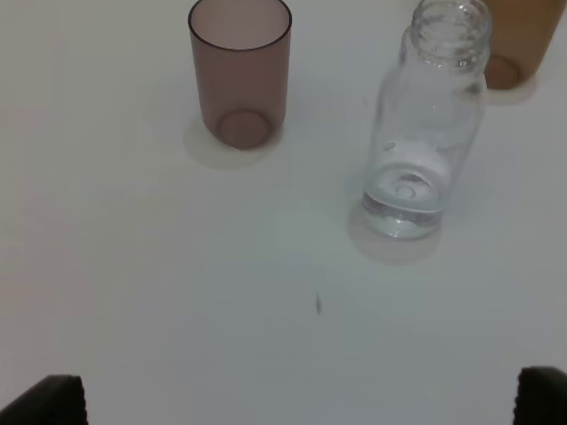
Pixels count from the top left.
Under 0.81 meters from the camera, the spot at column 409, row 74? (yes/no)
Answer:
Yes
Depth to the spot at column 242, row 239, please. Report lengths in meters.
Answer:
The distance from the camera to the spot at column 242, row 239 is 0.425 meters.
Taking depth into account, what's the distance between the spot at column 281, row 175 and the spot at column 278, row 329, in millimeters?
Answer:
The direct distance between the spot at column 281, row 175 and the spot at column 278, row 329 works out to 124 millimeters.
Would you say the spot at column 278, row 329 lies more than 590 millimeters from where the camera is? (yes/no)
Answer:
No
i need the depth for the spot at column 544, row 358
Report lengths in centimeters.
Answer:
Measured from the camera, the spot at column 544, row 358 is 37.7 centimeters away.
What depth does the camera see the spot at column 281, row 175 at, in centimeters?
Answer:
Along the camera's viewing axis, the spot at column 281, row 175 is 46.3 centimeters out.
